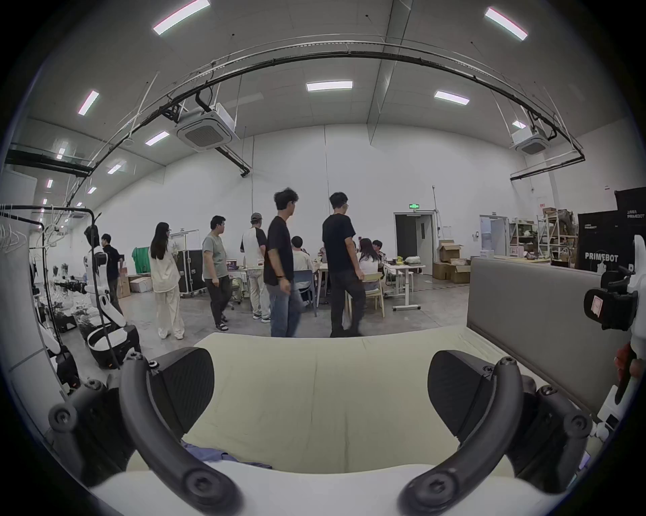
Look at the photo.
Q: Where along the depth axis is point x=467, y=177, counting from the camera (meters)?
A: 5.54m.
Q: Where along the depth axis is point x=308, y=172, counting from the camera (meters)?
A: 5.90m.
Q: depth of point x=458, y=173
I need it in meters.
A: 5.56m.
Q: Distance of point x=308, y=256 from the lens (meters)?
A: 3.16m.
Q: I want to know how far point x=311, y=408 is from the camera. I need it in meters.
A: 0.62m.
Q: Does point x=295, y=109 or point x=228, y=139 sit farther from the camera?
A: Point x=295, y=109.
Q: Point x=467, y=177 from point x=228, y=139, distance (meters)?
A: 7.81m.
